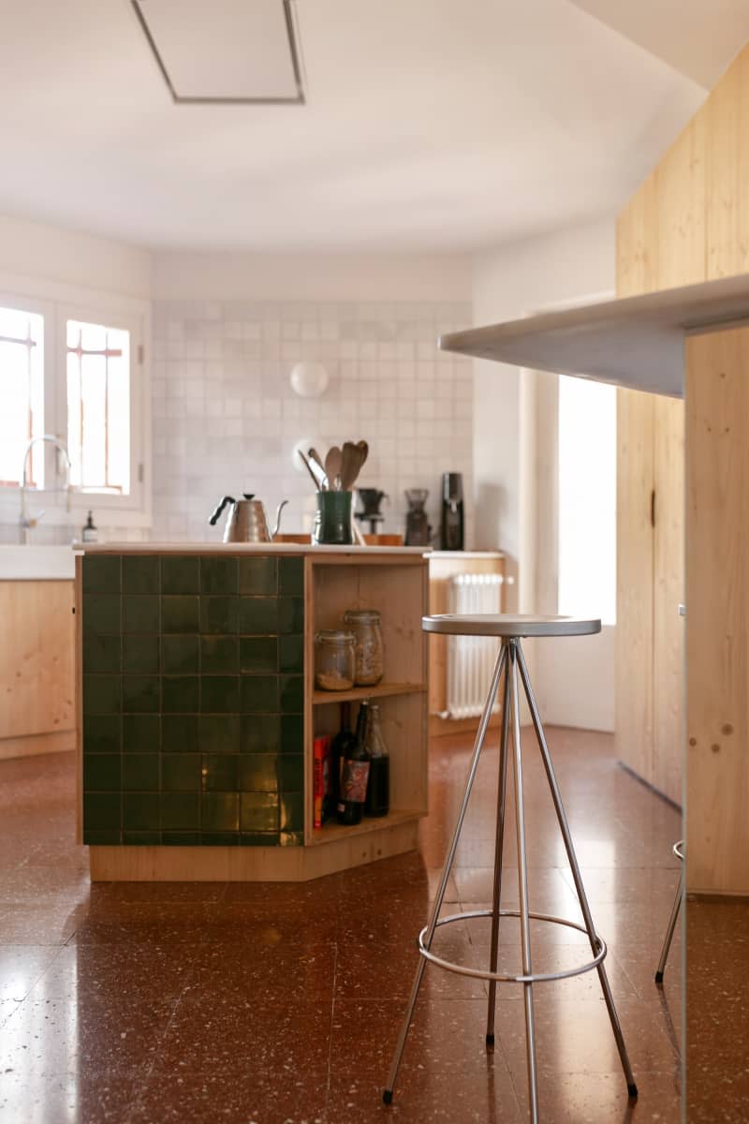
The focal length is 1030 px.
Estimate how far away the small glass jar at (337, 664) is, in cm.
291.8
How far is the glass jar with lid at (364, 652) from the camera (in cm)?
302.7
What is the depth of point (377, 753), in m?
3.03
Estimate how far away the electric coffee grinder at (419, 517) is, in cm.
548.8
